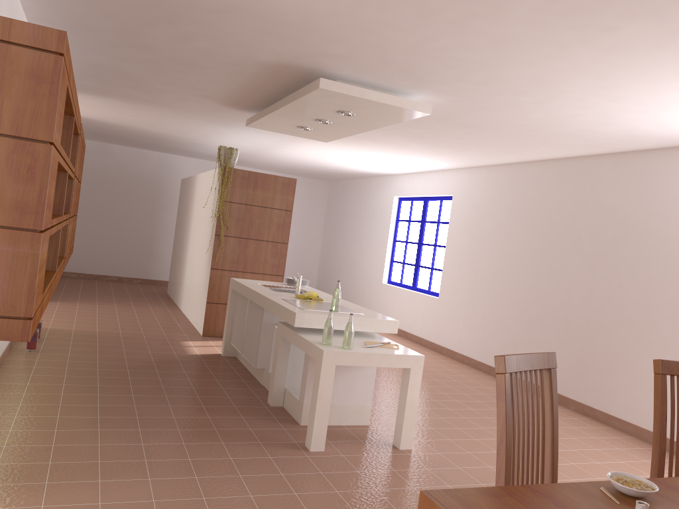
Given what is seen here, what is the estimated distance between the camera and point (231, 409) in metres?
4.33

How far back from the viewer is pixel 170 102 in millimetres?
5998

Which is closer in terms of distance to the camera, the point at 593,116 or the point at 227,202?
the point at 593,116

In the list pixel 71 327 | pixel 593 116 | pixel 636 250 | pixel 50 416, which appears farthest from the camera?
pixel 71 327

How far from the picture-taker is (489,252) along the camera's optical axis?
7.16 metres

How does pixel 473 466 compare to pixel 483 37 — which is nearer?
pixel 483 37

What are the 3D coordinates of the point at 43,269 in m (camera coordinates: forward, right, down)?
(2.51, -1.27, 0.06)

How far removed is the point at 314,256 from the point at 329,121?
7339 millimetres

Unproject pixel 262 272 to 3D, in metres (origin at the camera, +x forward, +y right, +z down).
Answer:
(7.10, -0.93, 0.22)

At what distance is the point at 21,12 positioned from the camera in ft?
11.8

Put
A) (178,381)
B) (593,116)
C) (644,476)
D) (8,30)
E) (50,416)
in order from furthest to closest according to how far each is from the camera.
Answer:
(178,381), (593,116), (644,476), (50,416), (8,30)

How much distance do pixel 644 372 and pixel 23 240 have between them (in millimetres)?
4847

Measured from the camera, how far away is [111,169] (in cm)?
1073

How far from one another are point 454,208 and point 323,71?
4240 mm

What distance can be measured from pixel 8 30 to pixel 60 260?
7.95 ft

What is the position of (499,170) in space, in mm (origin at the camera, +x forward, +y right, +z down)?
(7165, 1951, -1022)

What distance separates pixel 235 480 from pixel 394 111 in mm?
2804

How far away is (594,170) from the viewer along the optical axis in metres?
5.79

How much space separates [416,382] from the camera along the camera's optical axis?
3957 millimetres

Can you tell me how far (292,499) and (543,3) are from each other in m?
2.65

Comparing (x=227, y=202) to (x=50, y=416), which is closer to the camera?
(x=50, y=416)

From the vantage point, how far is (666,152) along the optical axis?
508cm

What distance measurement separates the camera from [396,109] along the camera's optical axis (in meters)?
4.38
